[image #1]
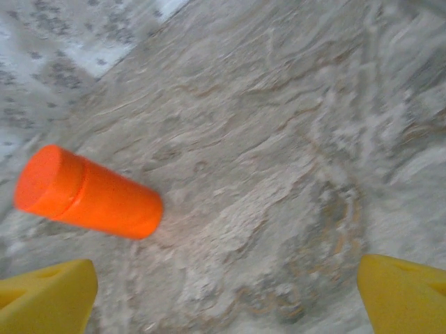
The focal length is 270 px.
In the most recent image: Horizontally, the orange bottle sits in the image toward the left.
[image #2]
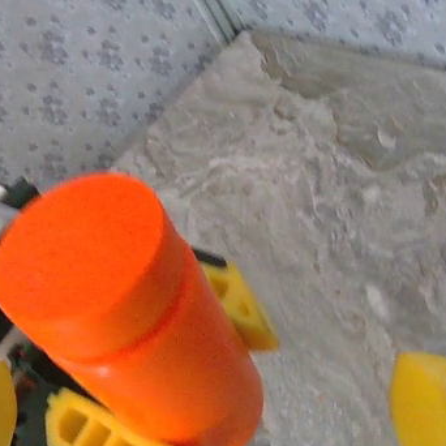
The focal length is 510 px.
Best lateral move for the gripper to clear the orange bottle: right.
